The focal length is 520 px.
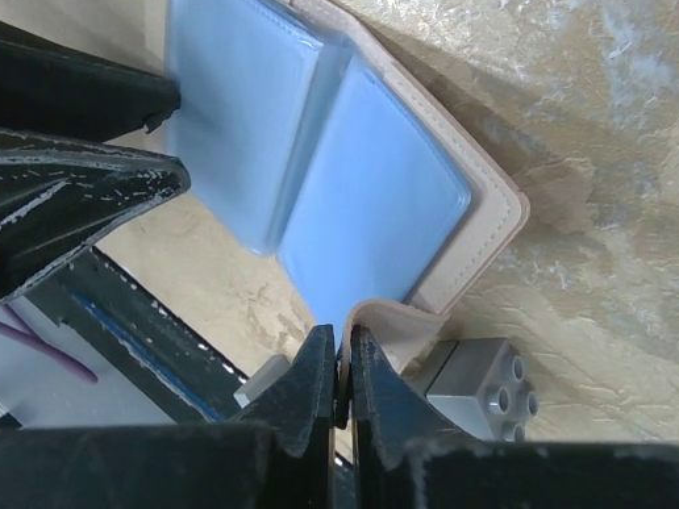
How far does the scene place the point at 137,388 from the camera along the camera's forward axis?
0.388 meters

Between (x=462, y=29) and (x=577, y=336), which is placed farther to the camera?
(x=577, y=336)

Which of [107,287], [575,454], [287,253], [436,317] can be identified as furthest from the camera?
[107,287]

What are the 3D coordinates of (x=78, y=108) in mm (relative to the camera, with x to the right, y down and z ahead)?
(-95, -53, 191)

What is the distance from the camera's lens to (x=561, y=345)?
0.170m

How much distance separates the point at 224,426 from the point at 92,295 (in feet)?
1.177

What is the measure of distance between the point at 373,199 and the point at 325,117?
0.030m

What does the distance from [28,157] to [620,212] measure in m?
0.166

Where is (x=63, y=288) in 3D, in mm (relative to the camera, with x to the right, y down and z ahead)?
(-197, 25, 371)

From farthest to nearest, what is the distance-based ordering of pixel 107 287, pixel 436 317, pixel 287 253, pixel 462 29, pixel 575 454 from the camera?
pixel 107 287 > pixel 287 253 > pixel 436 317 > pixel 462 29 > pixel 575 454

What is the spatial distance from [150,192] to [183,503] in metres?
0.158

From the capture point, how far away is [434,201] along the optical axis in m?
0.146

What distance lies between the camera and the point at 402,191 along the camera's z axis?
15.1 centimetres

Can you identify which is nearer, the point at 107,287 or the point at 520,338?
the point at 520,338

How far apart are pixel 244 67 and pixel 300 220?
0.178ft

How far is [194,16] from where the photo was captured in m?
0.179

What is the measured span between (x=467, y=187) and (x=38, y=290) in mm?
375

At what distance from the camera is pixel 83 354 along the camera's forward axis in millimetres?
418

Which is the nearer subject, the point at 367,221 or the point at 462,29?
the point at 462,29

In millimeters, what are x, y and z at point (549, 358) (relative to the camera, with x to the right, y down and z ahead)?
(73, 36, 175)

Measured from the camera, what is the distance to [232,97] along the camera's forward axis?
0.596ft

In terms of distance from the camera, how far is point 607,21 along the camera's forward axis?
0.394ft

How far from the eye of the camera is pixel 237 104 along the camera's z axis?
18.2cm
